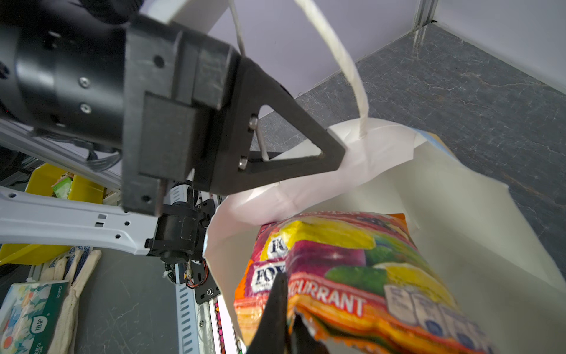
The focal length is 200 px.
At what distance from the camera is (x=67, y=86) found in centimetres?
8.0

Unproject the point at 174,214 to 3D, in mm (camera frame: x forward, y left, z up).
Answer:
(326, 180, -64)

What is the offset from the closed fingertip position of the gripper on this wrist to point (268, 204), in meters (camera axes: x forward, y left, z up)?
(0.044, 0.011, 0.029)

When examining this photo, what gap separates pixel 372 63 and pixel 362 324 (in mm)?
615

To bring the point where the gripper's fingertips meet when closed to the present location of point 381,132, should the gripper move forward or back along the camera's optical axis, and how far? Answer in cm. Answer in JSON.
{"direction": "forward", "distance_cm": 2.9}

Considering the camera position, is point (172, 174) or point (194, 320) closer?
point (172, 174)

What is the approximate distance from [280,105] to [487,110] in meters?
0.52

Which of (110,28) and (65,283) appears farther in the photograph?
(65,283)

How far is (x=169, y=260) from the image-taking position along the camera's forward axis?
32.6 centimetres

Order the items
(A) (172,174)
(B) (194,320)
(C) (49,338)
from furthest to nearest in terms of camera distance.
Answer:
1. (C) (49,338)
2. (B) (194,320)
3. (A) (172,174)

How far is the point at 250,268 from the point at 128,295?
0.51m

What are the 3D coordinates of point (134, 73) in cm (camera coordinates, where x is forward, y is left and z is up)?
(6.7, 5.0, 3.1)

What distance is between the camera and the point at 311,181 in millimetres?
137

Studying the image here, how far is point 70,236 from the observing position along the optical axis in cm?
25.1

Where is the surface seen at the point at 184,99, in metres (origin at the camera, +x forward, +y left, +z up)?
(0.073, 0.037, 0.025)

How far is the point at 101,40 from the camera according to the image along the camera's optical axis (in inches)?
3.28

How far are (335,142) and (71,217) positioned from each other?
34.0 centimetres

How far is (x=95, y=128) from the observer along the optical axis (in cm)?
8.7

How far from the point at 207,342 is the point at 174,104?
430 mm

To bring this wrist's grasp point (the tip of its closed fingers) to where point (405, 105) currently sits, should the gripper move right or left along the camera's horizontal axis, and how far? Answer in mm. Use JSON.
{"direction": "right", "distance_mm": 277}

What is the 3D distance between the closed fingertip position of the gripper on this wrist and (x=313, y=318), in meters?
0.03

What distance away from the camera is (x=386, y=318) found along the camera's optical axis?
0.06 m

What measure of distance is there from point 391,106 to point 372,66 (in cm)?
14.5

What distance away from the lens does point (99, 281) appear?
1.555 feet

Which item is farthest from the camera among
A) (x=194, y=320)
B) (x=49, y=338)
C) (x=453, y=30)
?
(x=453, y=30)

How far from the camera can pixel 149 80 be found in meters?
0.07

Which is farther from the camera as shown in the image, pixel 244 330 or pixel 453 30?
pixel 453 30
